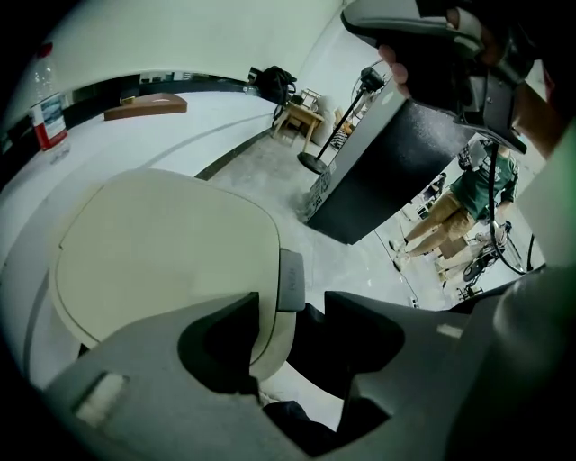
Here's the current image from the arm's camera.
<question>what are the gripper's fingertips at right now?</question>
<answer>they're at the edge of a flat, cream-coloured rounded thing with a grey tab.</answer>
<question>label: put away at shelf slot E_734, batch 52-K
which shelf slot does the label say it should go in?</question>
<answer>shelf slot E_734</answer>
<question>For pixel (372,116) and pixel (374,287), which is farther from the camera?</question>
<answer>pixel (374,287)</answer>
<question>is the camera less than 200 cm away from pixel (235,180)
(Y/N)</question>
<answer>Y</answer>
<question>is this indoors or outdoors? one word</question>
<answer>indoors</answer>
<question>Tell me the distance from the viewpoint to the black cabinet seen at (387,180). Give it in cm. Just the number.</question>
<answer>51</answer>
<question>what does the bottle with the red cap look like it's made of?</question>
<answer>it looks like clear plastic.</answer>
